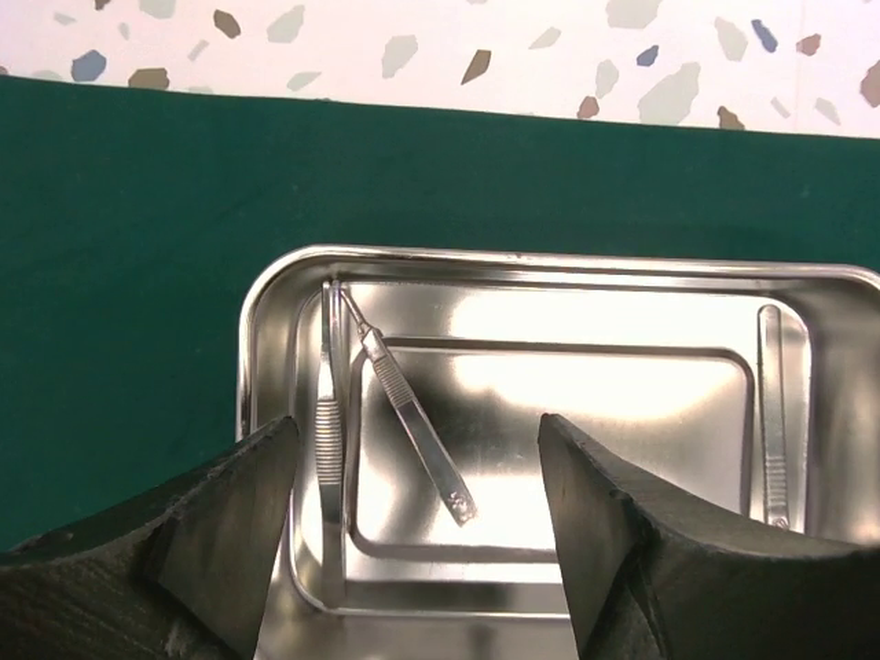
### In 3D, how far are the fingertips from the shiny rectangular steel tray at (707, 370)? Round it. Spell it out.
Fifteen centimetres.

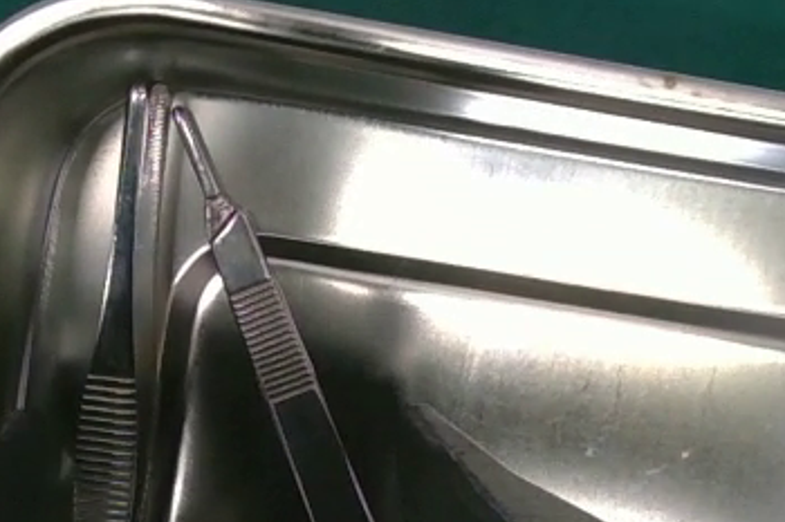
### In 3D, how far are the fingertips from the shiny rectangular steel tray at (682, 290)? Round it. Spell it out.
Eight centimetres.

